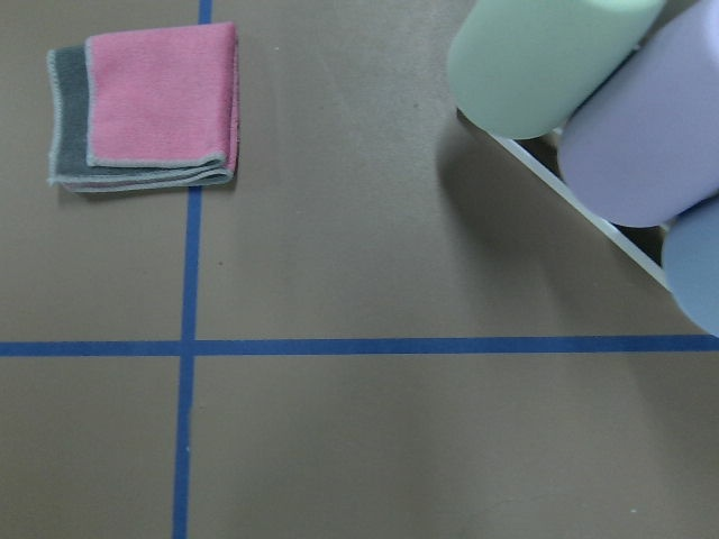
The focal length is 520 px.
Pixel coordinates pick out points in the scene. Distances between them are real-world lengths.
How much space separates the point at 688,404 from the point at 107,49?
0.461 meters

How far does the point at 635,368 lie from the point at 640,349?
0.041 feet

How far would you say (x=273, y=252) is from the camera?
35.2 centimetres

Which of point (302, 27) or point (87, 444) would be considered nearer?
point (87, 444)

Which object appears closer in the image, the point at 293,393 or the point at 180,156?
the point at 293,393

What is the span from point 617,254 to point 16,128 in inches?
17.14

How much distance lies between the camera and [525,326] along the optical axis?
0.329 meters

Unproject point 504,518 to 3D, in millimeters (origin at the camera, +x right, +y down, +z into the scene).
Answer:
(88, 152, 313)

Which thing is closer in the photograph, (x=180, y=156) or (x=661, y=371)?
(x=661, y=371)

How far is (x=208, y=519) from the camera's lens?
0.329 metres

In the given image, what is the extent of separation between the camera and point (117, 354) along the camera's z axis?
350mm

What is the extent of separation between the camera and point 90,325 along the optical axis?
35.5 cm

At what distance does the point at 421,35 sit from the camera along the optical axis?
368 mm

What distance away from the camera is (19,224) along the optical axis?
14.68 inches

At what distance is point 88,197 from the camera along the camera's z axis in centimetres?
37.1

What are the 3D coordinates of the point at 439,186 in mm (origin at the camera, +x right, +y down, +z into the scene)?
(54, -54, 349)

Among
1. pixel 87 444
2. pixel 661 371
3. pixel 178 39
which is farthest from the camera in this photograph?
pixel 178 39

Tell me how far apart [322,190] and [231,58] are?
4.76 inches

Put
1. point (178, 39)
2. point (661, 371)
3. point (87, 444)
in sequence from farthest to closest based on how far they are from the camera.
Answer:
1. point (178, 39)
2. point (87, 444)
3. point (661, 371)

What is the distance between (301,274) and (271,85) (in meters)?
0.140

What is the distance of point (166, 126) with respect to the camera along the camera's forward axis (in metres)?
0.366

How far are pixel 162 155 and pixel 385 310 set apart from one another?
190 millimetres

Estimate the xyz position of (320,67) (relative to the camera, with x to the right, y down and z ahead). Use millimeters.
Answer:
(-28, -143, 371)
